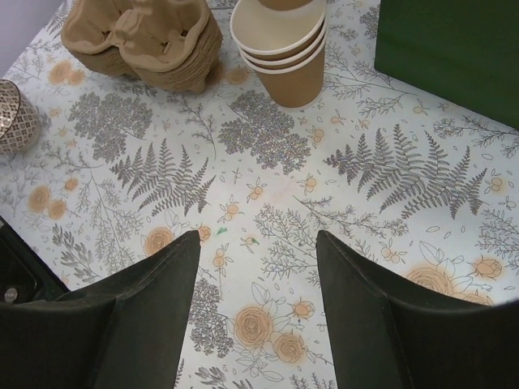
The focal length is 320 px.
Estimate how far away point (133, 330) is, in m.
0.075
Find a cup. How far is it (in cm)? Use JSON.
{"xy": [269, 36], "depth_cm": 30.0}
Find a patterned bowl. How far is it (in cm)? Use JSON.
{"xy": [20, 129], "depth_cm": 43.7}
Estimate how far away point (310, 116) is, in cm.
37.6
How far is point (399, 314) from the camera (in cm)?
6.1
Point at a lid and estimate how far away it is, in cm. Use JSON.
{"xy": [10, 92], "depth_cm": 44.5}
